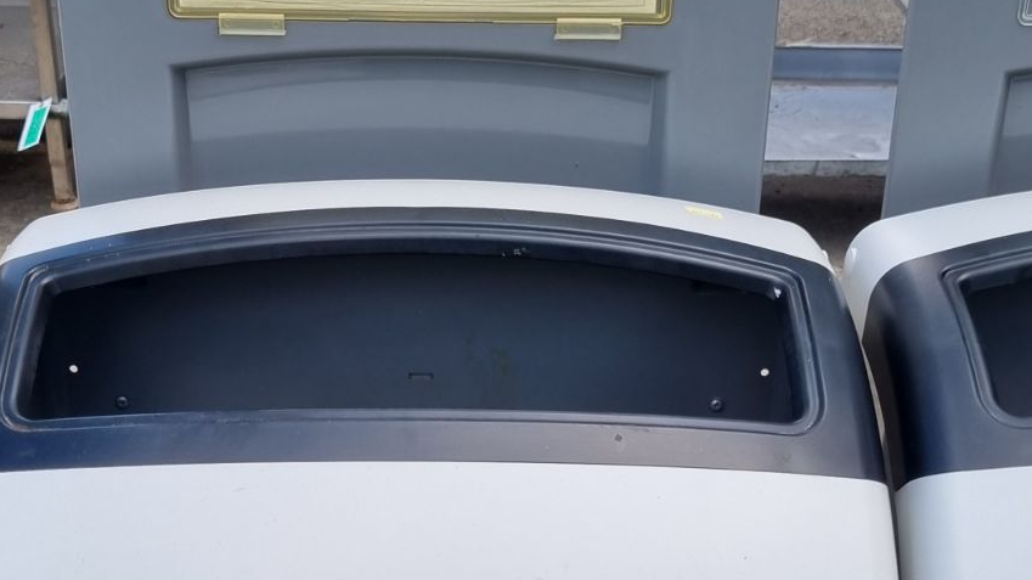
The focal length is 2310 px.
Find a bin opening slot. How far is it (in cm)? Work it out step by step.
Location: (421, 334)
Edge pixels: (28, 334), (791, 334)
Apparent span = 791 - 28 = 763 px
Physical span ≈ 49.2 cm
Distance from the camera = focal length × physical span / apparent span = 2310 × 49.2 / 763 = 149.0 cm
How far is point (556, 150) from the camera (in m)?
1.530
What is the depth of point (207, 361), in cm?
150.5
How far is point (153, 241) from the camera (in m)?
1.409
